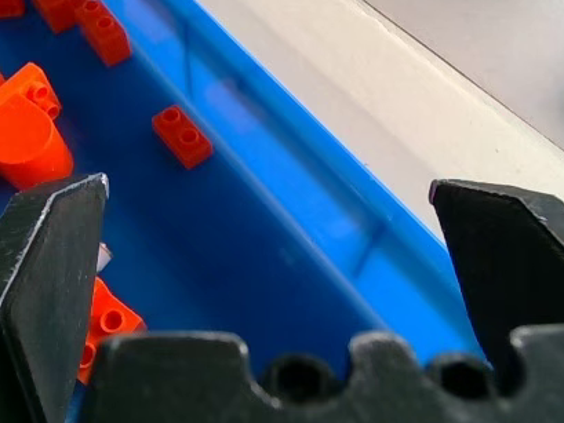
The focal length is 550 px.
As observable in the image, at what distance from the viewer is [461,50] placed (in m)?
0.27

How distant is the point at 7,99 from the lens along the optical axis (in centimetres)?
21.3

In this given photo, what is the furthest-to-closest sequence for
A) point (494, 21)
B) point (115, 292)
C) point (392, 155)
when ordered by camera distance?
point (494, 21) → point (392, 155) → point (115, 292)

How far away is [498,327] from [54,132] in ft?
0.59

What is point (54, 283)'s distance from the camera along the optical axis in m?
0.07

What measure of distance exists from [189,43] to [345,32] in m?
0.09

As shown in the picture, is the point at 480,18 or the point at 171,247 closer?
the point at 171,247

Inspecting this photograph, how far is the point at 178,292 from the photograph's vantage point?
20.1 cm

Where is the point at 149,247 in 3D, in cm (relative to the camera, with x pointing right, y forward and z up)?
(-5.2, 21.0, -1.4)

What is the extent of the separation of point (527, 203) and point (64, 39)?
251 mm

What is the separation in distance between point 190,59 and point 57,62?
79 mm

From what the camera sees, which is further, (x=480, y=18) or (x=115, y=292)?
(x=480, y=18)

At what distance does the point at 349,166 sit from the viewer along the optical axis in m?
0.18

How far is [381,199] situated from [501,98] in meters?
0.12

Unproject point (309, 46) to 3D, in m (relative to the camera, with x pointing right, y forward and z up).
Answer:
(0.014, 0.267, 0.082)

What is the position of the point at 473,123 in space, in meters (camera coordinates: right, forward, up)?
(0.085, 0.249, 0.040)

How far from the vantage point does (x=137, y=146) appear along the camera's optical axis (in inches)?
9.23

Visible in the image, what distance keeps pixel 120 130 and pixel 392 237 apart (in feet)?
0.43

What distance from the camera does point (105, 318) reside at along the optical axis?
0.19 m

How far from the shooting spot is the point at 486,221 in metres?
0.09

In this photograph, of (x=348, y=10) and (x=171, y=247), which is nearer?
(x=171, y=247)

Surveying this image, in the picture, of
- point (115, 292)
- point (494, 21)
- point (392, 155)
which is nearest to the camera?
point (115, 292)

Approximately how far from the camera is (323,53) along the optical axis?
266 millimetres
